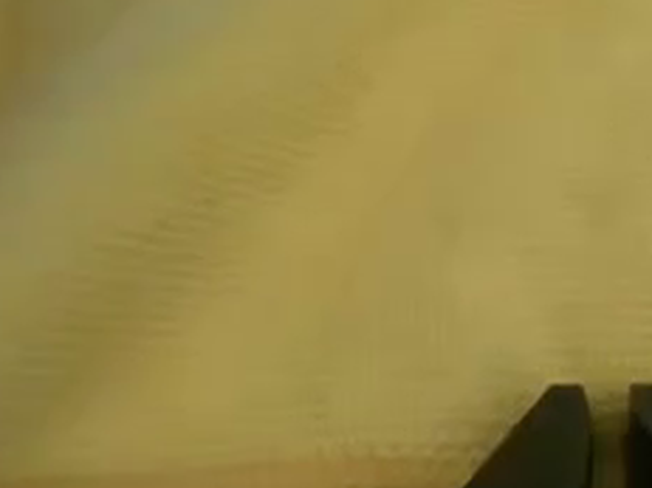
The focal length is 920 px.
Which is nearer to us in this shot, pixel column 390, row 117 or pixel column 320, row 466?
pixel column 320, row 466
From where this photo was taken, how far away is pixel column 286, row 60, in centimetres? Leave out the unit.
14.6
Are the camera and pixel column 368, row 142 separated by more than 30 cm?
no
